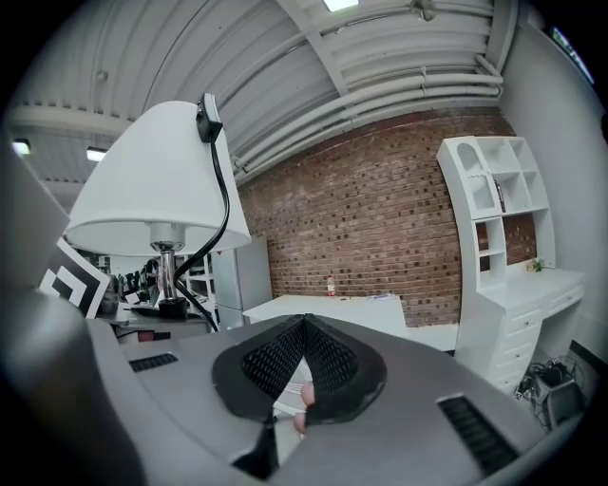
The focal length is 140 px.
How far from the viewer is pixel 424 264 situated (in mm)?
1021

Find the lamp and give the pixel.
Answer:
(157, 180)

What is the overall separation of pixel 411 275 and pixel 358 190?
93.6cm

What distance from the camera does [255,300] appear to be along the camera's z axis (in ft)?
4.970

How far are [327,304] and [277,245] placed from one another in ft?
3.253

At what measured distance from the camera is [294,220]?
169.0cm

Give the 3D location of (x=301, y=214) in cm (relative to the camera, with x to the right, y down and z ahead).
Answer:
(-3.7, -34.1, 164.4)

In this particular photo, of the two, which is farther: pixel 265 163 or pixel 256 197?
pixel 256 197

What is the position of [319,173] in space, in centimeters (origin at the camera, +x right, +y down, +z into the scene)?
(16.8, -79.8, 153.1)

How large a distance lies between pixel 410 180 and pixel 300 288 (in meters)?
1.591

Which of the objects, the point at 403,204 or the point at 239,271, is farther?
the point at 239,271

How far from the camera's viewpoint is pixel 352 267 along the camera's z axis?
1344mm

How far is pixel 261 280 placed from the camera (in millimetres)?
1657

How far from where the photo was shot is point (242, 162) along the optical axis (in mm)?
1653

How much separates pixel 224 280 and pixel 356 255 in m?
1.406

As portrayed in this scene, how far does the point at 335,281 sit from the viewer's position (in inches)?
56.19

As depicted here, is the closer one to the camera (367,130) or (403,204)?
(403,204)

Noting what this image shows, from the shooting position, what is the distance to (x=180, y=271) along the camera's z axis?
0.266ft
